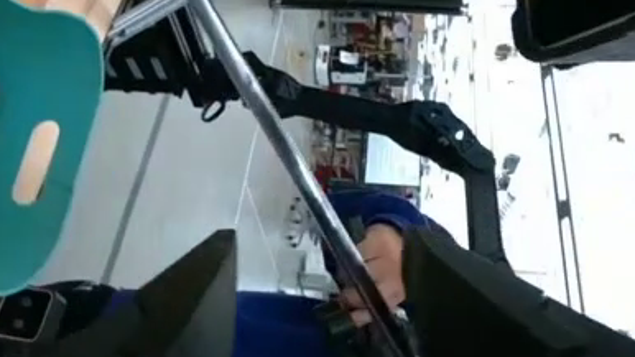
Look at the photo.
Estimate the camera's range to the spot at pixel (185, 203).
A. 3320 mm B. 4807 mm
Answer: A
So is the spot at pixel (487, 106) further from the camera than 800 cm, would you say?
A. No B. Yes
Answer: A
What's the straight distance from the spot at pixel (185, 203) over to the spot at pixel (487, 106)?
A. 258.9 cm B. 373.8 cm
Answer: A
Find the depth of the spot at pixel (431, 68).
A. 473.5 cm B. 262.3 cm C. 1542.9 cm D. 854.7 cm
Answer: A
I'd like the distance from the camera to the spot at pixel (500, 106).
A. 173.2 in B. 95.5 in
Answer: A
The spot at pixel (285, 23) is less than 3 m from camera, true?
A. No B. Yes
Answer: A
